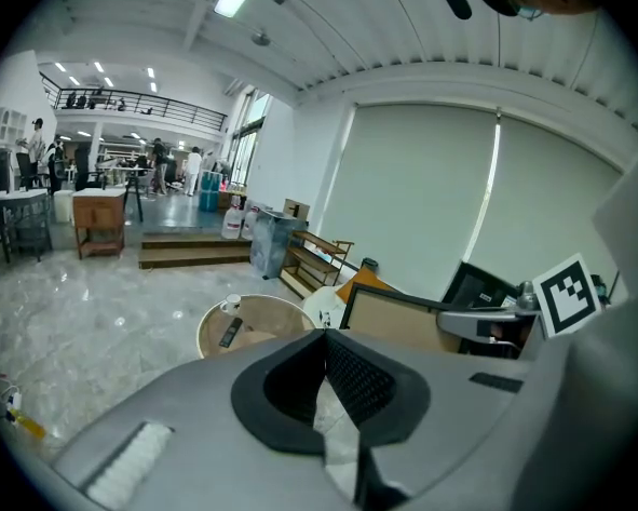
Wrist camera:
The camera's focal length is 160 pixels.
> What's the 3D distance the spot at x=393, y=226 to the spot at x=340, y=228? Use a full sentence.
The segment joining the spot at x=393, y=226 and the spot at x=340, y=228 has a length of 2.2 ft.
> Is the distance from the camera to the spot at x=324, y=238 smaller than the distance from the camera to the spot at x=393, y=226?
No
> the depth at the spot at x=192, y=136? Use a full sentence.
The spot at x=192, y=136 is at a depth of 15.0 ft.
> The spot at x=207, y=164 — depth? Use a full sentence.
The distance from the camera to the spot at x=207, y=164 is 17.2 ft.
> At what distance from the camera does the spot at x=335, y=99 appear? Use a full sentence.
The z-distance from the camera to the spot at x=335, y=99 is 5.6 ft.
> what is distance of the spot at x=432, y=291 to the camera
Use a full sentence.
The distance from the camera to the spot at x=432, y=291 is 4.6 ft.
